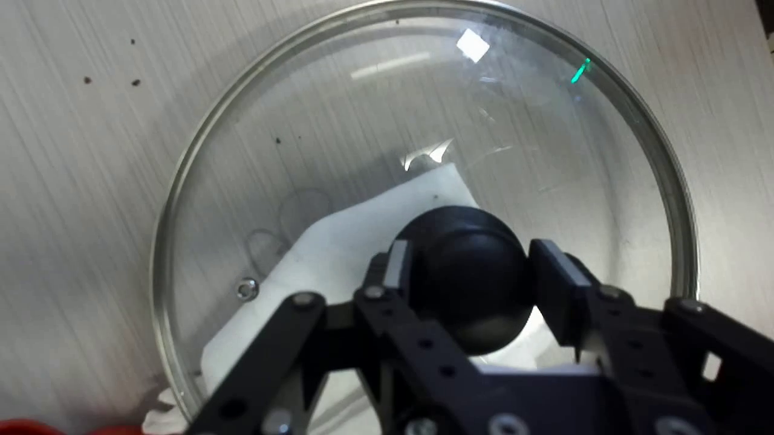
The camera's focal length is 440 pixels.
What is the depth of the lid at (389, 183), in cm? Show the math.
True size ≈ 25.2 cm
Edge pixels: (155, 238), (656, 121)
Apparent size = sqrt((656 - 155)^2 + (238 - 121)^2) = 514 px
Depth = focal length * true size / apparent size = 440 * 25.2 / 514 = 21.6 cm
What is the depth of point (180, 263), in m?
0.224
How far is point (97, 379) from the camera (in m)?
0.225
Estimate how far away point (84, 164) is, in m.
0.215
